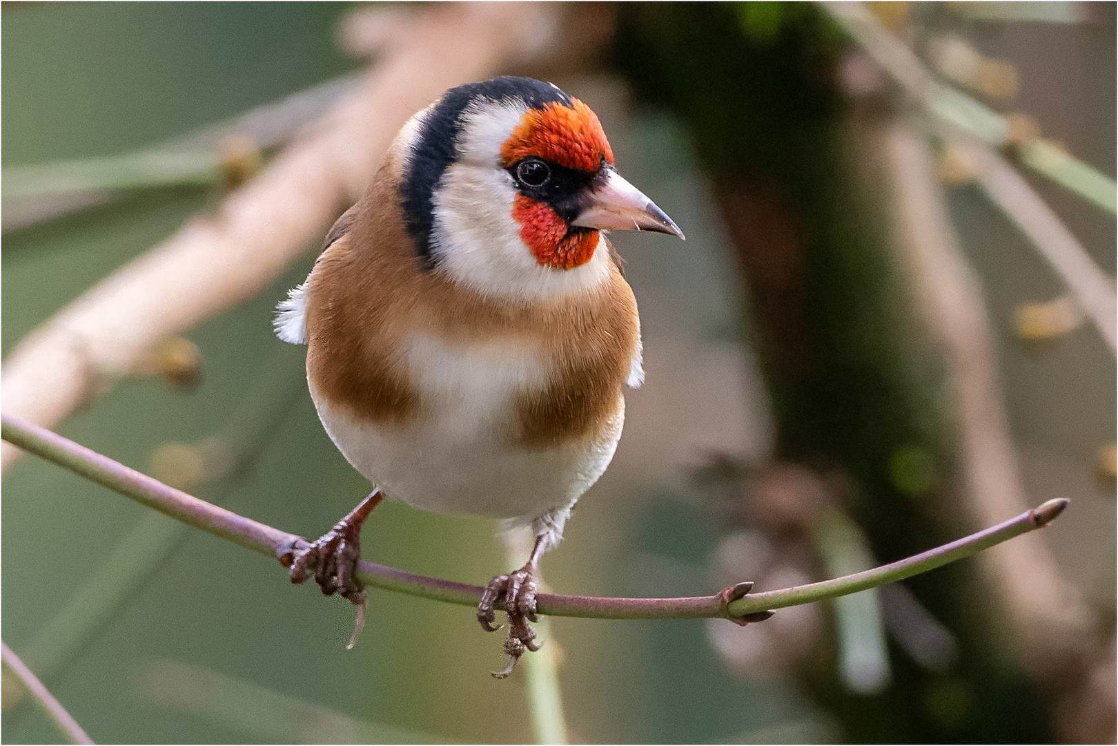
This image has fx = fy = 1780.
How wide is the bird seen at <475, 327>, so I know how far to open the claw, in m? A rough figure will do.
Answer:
Approximately 0.06 meters.
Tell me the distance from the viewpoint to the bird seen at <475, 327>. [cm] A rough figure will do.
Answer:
Approximately 28 centimeters.
